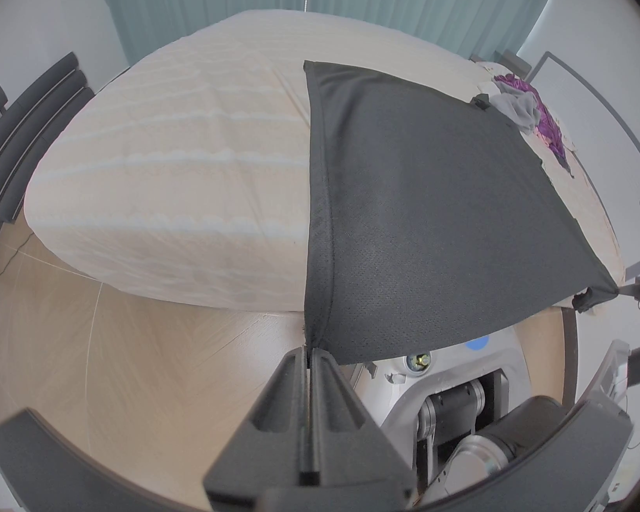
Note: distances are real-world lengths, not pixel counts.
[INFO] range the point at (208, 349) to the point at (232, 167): 49 cm
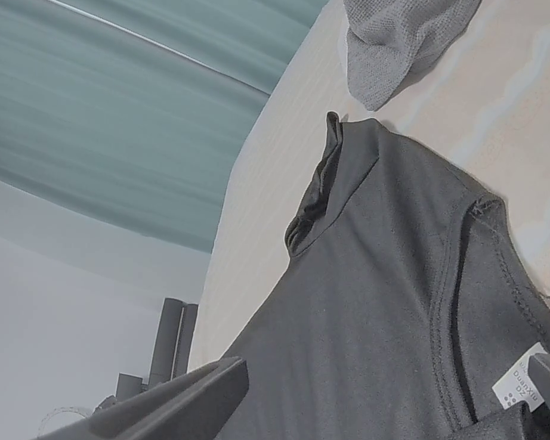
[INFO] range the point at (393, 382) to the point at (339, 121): 30 cm
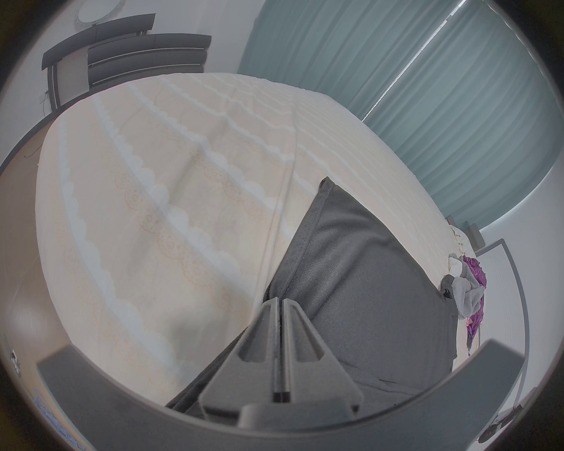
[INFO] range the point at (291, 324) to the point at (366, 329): 12 cm
